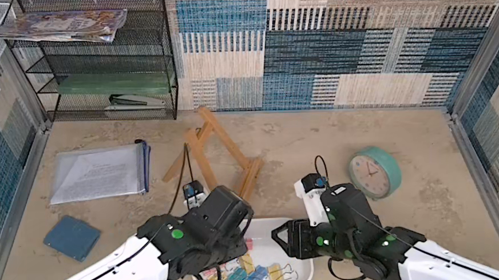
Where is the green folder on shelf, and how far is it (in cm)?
(137, 84), 98.5 cm
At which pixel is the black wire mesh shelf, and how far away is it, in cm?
(122, 78), 115.1 cm
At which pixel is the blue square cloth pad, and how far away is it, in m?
(75, 238), 0.980 m
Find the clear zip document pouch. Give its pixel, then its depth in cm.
(123, 170), 108.9 cm
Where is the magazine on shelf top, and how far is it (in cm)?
(54, 25), 89.1 cm
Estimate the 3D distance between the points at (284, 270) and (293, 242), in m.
0.169
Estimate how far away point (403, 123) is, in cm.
120.3
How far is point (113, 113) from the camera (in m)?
1.107
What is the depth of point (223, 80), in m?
1.179
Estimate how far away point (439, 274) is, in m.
0.554
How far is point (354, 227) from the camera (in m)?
0.656
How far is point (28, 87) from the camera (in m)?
1.005
